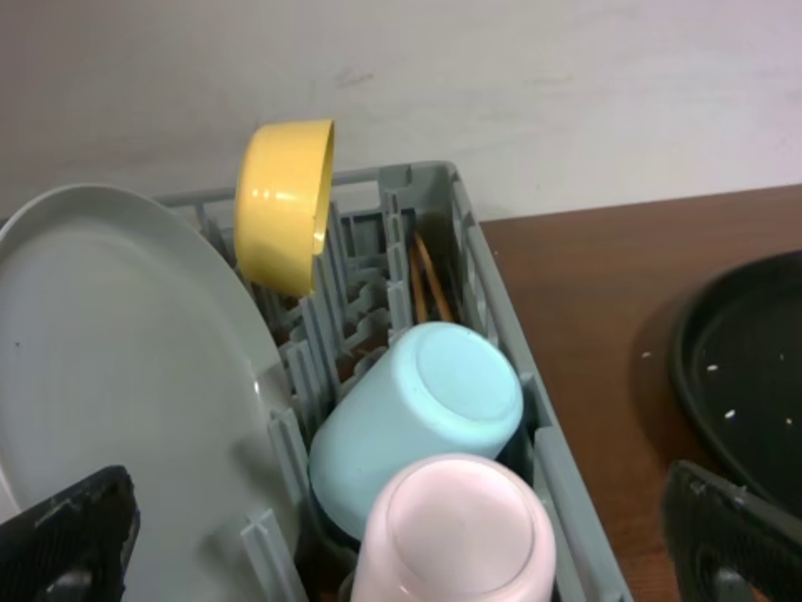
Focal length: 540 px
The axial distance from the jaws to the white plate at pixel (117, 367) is 0.117 m.
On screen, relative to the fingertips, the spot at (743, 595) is lower.
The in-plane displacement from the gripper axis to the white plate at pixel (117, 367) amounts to 0.116 m to the left and 0.050 m down.
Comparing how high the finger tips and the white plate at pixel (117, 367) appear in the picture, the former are lower.
